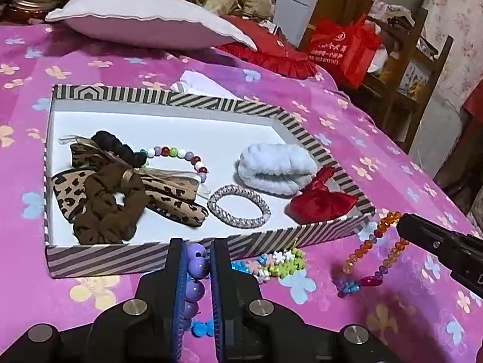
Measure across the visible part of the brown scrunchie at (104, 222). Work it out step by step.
Physical span: about 4.3 cm
Edge pixels: (86, 200), (141, 215)
Span in pixels = sqrt((141 - 86)^2 + (215 - 200)^2) = 57 px
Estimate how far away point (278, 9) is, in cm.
123.1
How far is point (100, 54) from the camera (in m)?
0.516
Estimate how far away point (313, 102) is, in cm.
66.0
